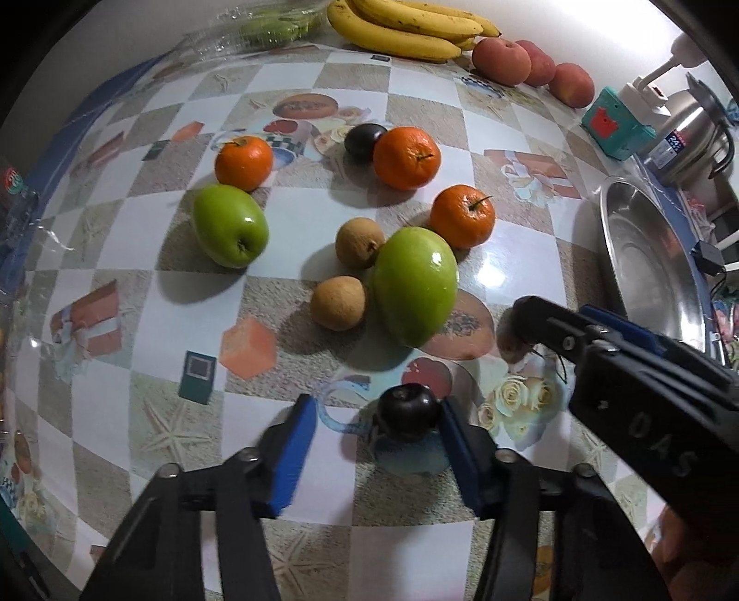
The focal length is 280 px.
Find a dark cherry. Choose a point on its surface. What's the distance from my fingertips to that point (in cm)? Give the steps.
Where the fingertips would meet: at (373, 399), depth ≈ 13.1 cm
Dark cherry: at (407, 412), depth ≈ 11.1 cm
Ahead = object depth - fingertip depth = 11.1 - 13.1 = -2.0 cm
Right of the fingertips ≈ 1.4 cm
Down from the fingertips ≈ 0.1 cm
Total distance = sqrt(ahead^2 + right^2 + down^2) = sqrt((-2.0)^2 + 1.4^2 + 0.1^2) = 2.4 cm
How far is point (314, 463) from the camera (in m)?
0.121
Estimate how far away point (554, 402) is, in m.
0.143
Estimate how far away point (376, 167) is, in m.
0.146
